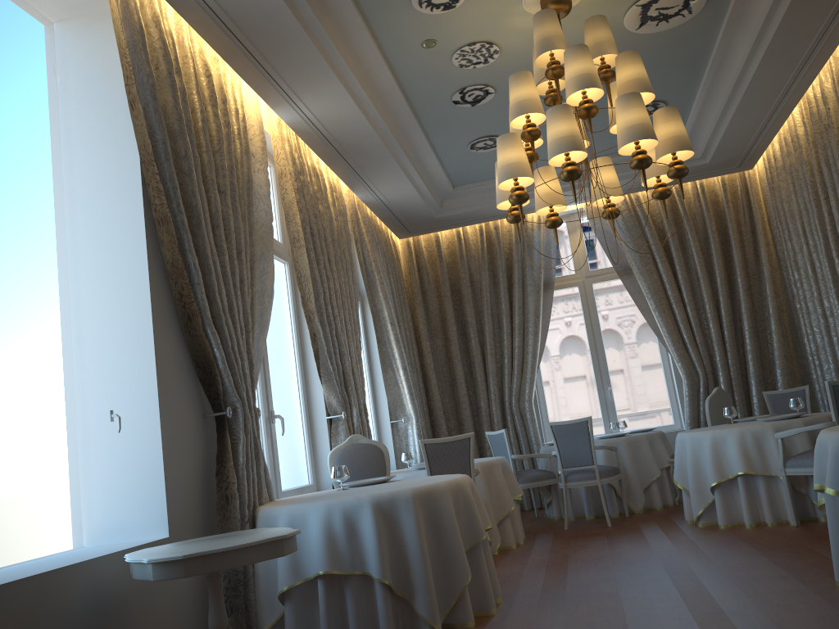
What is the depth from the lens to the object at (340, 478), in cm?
502.1
